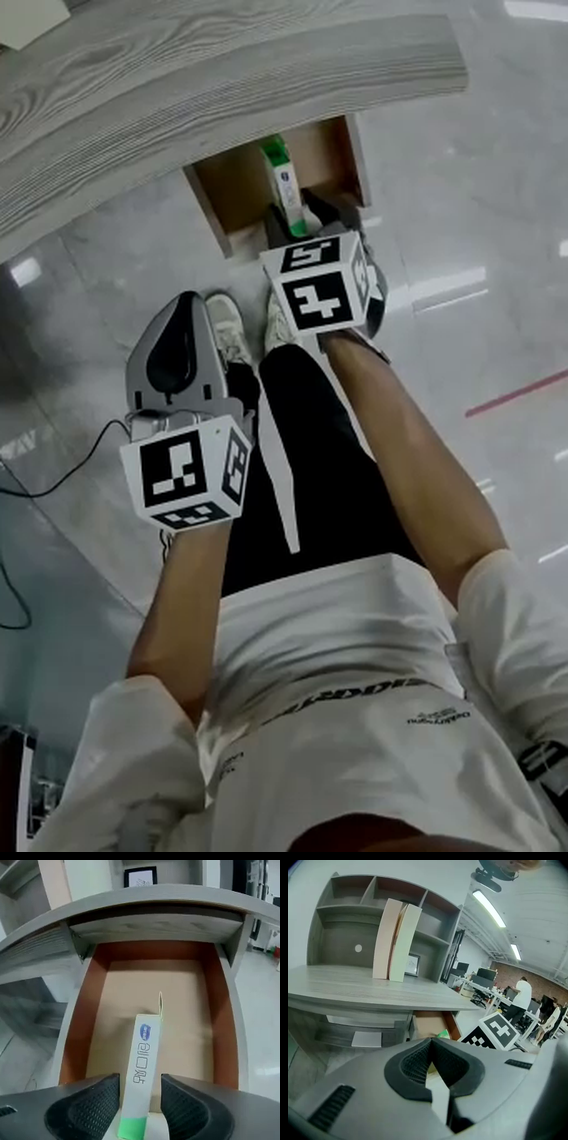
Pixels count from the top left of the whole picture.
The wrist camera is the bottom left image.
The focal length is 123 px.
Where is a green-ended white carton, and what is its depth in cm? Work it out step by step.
Pixel: (145, 1047)
Edge pixels: (127, 1063), (155, 1068)
Apparent span = √((155 − 127)² + (1068 − 1063)²) = 28 px
Real span ≈ 2.5 cm
Depth = focal length × real span ÷ apparent span = 123 × 2.5 ÷ 28 = 11.0 cm
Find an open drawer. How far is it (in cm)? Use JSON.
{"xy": [75, 1031], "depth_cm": 14.0}
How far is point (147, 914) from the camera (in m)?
0.107
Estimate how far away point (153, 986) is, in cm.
19.3
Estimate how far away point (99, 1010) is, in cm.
19.2
